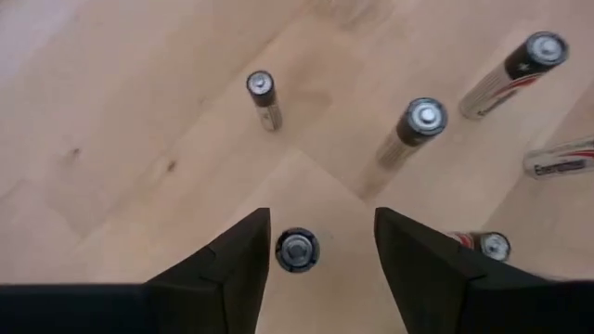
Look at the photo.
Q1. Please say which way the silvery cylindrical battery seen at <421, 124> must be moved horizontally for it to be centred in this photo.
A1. left

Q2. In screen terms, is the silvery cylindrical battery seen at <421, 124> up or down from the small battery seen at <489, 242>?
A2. up

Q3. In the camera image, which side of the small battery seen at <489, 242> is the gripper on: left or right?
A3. left

